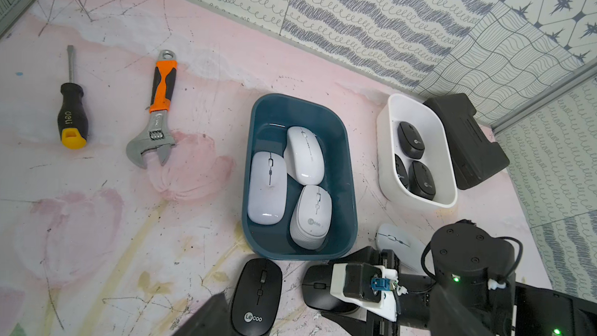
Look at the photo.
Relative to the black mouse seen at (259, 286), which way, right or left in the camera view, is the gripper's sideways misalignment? right
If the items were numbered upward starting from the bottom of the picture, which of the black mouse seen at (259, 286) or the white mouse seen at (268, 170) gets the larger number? the white mouse
